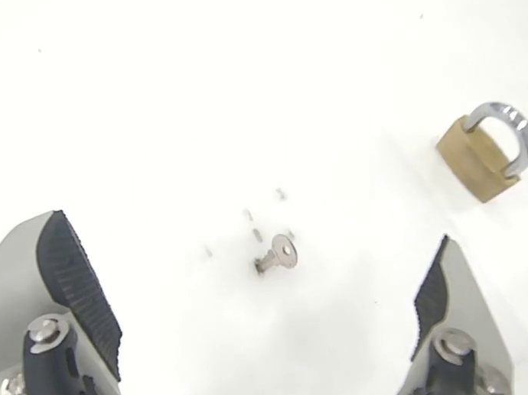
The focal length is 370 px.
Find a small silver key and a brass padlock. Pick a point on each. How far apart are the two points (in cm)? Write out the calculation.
Small silver key: pixel (283, 253), depth ≈ 21.4 cm
Brass padlock: pixel (467, 149), depth ≈ 19.4 cm
Gap in the image plane ≈ 11.3 cm
Depth gap = 21.4 - 19.4 = 2.0 cm
Distance = √(gap in the image plane² + depth gap²) = √(11.3² + 2.0²) = 11.5 cm
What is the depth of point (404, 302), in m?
0.203
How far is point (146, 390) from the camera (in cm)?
20.9
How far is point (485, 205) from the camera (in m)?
0.210
